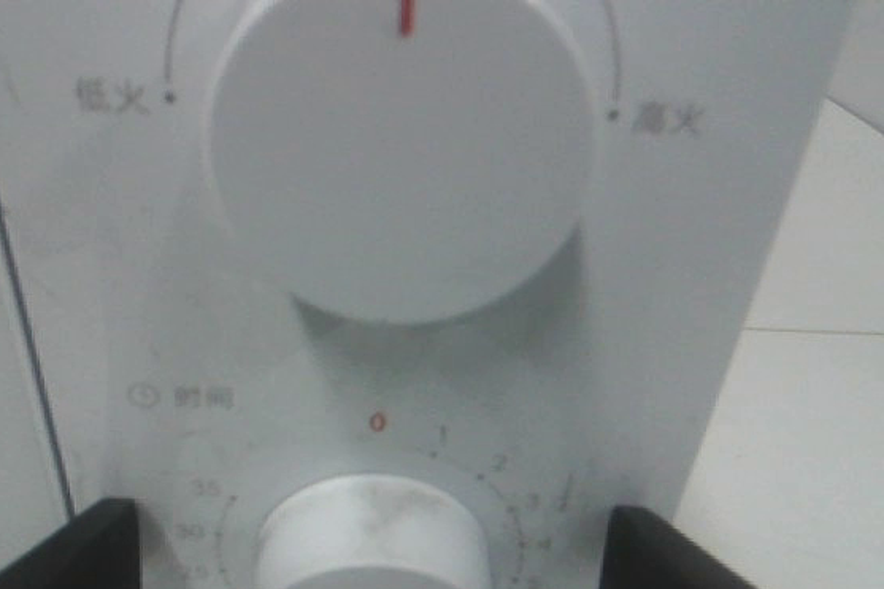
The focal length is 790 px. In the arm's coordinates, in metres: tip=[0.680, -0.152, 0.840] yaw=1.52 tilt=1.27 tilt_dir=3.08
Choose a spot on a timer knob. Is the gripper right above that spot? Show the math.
Timer knob: at (373, 562)
Spot straight below the gripper: (378, 558)
Error right in the image ≈ -0.002 m
Error up in the image ≈ -0.009 m
Image right, in the arm's axes = (cos(yaw), sin(yaw)) = (cos(1.52), sin(1.52)) = (0.051, 0.999)
Image up, in the arm's axes = (-sin(yaw), cos(yaw)) = (-0.999, 0.051)
Move = error right × image right + error up × image up = -0.002 × (0.051, 0.999) + (-0.009) × (-0.999, 0.051) = (0.009, -0.002) m
Goal = tip + move = (0.680, -0.152) + (0.009, -0.002) = (0.689, -0.154) m
Distance to move = √(0.009² + (-0.002)²) = 0.009 m
Lined up (within 0.02 m)? 0.009 < 0.02, so yes
